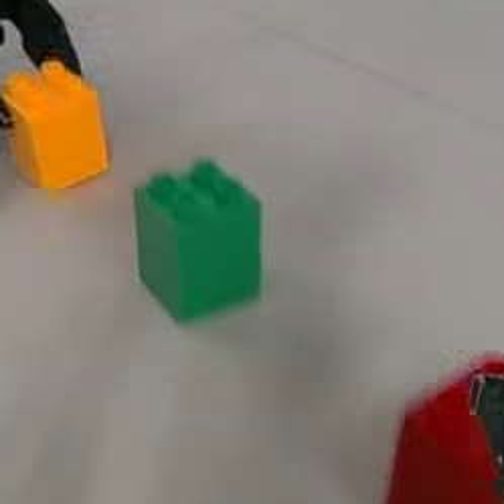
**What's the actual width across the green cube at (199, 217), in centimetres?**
roughly 4.0 centimetres

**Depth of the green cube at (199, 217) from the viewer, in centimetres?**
roughly 24.2 centimetres

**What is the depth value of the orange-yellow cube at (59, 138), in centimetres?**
roughly 32.8 centimetres

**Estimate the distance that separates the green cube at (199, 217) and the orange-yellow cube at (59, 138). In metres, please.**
roughly 0.112 metres

